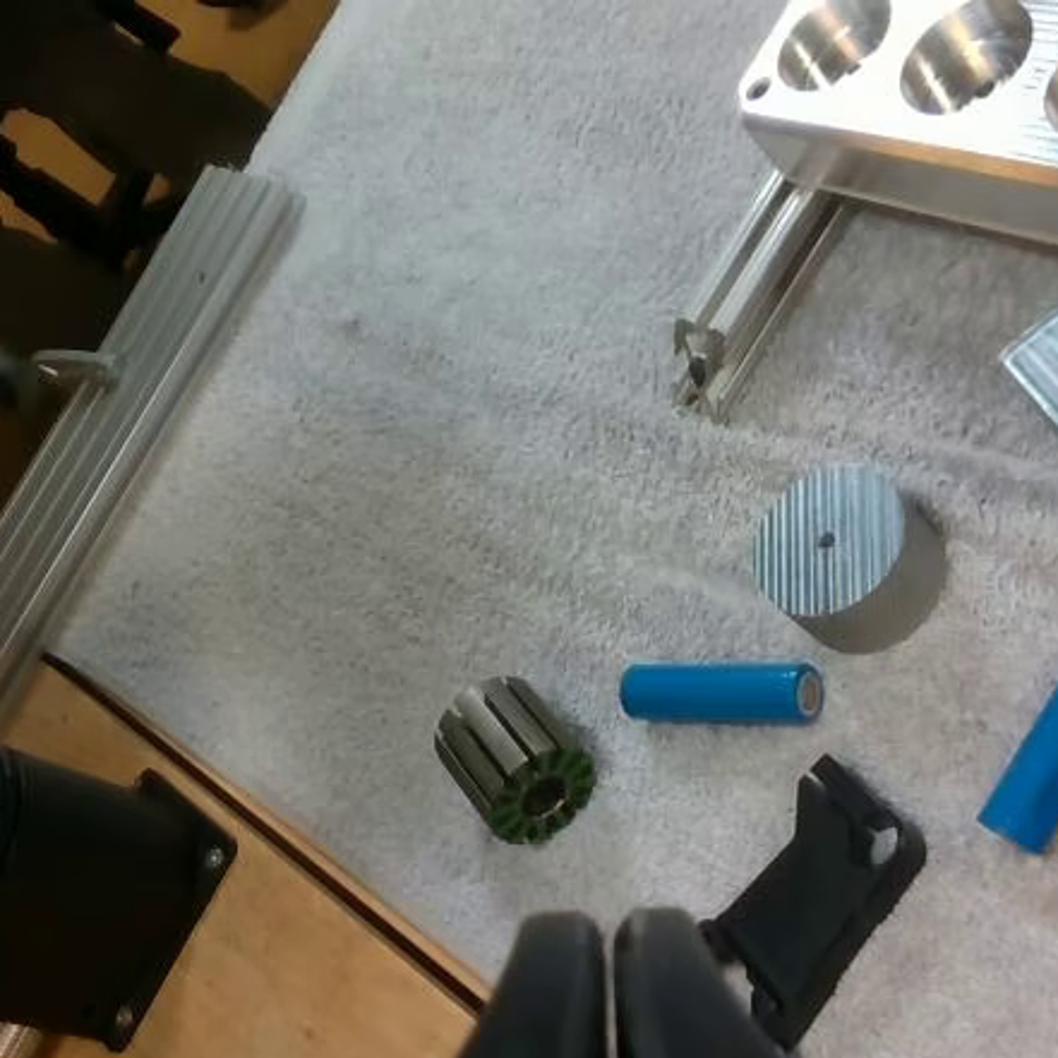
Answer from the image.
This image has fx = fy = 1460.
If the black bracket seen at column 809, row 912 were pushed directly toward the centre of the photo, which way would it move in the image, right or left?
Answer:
left
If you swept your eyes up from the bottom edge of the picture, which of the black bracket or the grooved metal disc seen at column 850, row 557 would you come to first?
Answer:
the black bracket
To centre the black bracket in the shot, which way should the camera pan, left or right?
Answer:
right
